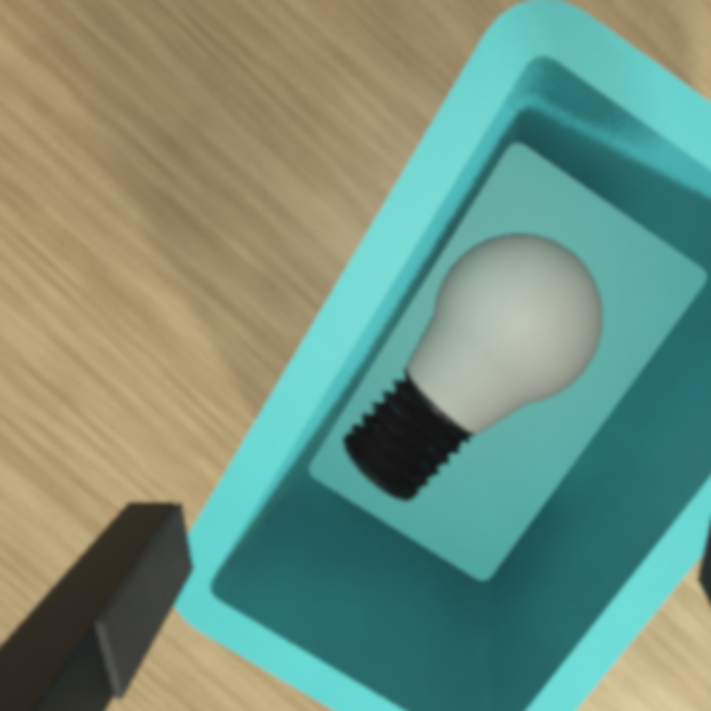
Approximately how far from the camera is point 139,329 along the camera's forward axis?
0.213 m

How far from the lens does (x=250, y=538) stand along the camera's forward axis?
0.154m

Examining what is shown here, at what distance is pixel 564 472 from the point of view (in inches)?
7.55

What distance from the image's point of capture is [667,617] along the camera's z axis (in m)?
0.194

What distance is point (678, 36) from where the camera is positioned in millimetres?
176

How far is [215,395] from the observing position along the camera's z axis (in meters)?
0.211

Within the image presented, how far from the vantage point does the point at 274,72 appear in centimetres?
19.6

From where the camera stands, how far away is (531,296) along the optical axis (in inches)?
5.83
